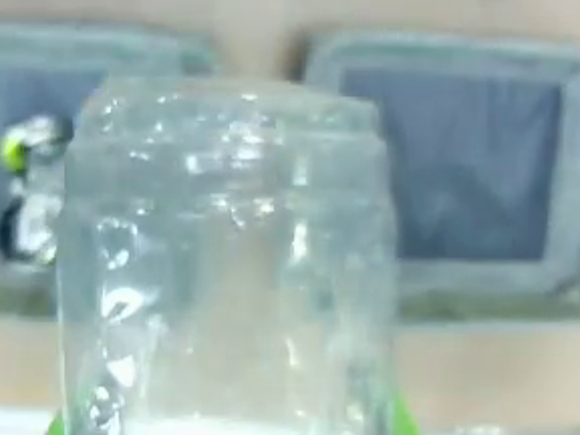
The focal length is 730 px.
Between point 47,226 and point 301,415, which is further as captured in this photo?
point 47,226

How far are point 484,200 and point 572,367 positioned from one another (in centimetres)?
21.5

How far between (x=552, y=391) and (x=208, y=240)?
0.683 m

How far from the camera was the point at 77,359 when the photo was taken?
0.113 meters

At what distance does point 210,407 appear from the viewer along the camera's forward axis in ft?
0.363

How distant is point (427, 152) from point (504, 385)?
25.2cm

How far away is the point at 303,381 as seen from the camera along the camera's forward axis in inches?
4.38

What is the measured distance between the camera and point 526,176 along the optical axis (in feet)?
2.086

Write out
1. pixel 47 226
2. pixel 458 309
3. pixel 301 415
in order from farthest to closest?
pixel 458 309 → pixel 47 226 → pixel 301 415

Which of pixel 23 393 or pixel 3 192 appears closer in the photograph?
pixel 3 192

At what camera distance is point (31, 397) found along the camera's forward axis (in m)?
0.628

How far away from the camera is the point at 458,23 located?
1.960 ft

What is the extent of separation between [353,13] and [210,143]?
0.496m

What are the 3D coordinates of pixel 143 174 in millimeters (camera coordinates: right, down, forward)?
(-23, -7, 114)

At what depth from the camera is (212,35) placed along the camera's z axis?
57.0 cm

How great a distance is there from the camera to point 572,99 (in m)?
0.619

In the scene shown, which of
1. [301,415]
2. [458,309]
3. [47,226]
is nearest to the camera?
[301,415]

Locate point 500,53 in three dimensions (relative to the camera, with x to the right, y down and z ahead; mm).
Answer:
(167, -126, 557)

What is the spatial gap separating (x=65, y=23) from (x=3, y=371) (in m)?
0.312

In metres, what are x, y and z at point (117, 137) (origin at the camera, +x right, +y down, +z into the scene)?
(-0.027, -0.013, 0.116)

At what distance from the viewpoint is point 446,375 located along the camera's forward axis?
0.684 metres

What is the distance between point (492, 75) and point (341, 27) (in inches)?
5.33

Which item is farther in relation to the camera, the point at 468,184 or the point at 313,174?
the point at 468,184
